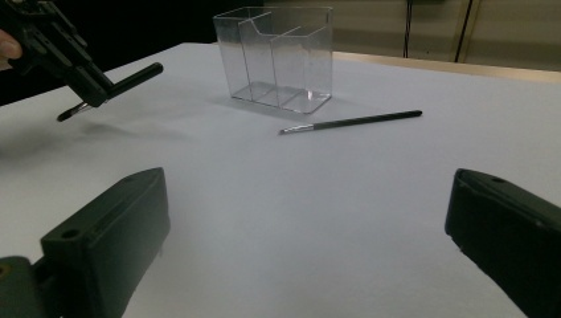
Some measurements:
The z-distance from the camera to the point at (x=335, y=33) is 152.8 cm.
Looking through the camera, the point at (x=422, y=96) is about 33.0 cm away.
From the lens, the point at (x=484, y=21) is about 118.0 cm away.
